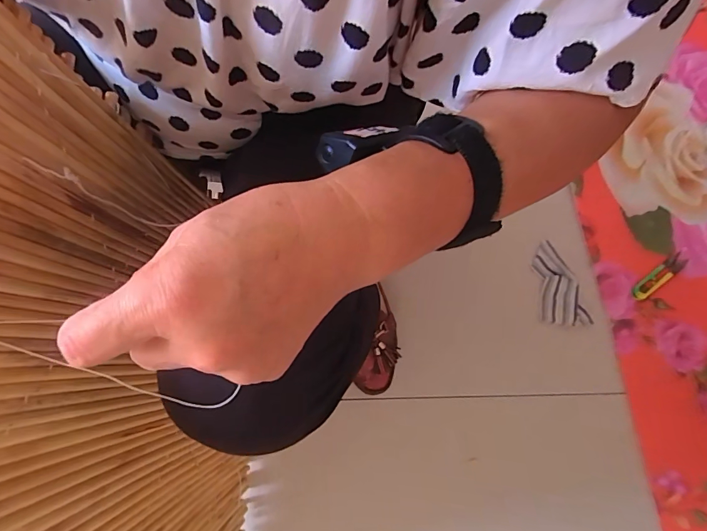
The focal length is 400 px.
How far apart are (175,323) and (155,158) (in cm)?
27.5

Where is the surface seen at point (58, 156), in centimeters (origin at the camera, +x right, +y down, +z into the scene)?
(-18.5, -6.8, 23.7)

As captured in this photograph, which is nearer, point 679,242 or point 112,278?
point 112,278

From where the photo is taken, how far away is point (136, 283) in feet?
0.449

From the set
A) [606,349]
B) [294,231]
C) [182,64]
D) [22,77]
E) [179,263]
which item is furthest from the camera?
[606,349]

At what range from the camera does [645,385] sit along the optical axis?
70.2 centimetres

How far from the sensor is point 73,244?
9.61 inches

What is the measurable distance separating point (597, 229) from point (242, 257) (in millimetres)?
741

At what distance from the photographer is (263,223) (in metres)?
0.154

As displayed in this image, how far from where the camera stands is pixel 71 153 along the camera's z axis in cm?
24.8

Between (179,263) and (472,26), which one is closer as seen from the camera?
(179,263)

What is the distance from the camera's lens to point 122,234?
29.5cm

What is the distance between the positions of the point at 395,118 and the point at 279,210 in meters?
0.231

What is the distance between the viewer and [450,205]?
7.90 inches

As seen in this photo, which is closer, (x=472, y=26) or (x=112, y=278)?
(x=472, y=26)

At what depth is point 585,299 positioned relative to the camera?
0.682 metres

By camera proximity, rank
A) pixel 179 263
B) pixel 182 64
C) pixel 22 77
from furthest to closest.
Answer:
pixel 182 64
pixel 22 77
pixel 179 263

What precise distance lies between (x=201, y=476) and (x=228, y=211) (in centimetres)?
37.6

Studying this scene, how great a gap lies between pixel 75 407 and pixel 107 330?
5.82 inches

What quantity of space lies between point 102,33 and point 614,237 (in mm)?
764

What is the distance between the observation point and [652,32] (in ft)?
0.708

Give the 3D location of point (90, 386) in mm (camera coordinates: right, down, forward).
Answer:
(-172, 79, 246)

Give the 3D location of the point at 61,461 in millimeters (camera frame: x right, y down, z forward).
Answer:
(-172, 115, 220)
